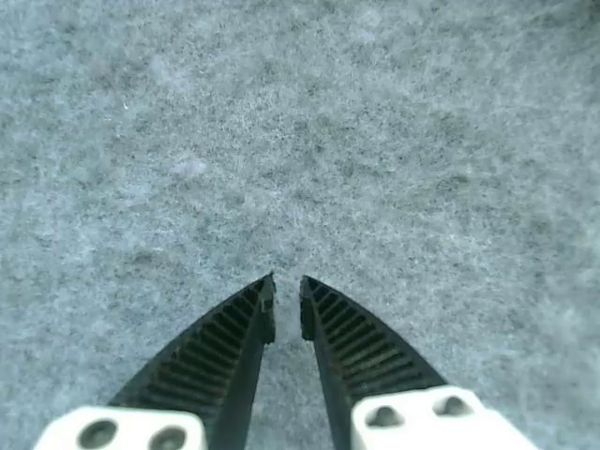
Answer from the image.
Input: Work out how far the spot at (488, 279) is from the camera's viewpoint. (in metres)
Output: 0.129
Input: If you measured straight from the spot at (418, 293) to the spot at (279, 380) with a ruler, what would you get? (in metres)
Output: 0.051
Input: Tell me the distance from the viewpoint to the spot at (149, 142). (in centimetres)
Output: 14.0
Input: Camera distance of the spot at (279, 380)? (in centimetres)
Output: 13.3
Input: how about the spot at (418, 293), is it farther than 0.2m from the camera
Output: No.
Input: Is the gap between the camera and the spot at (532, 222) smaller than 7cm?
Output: No.
